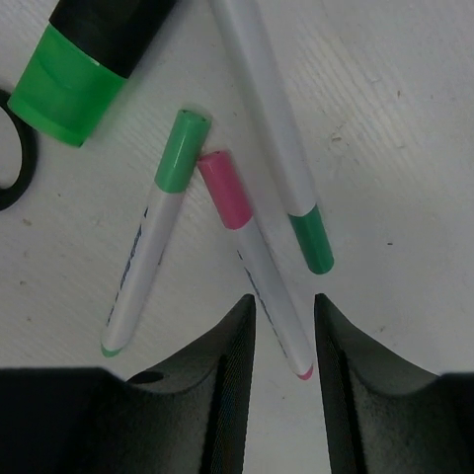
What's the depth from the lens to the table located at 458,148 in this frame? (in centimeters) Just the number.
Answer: 16
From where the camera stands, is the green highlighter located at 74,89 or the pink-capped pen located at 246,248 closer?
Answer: green highlighter
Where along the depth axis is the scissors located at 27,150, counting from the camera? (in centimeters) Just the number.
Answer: 14
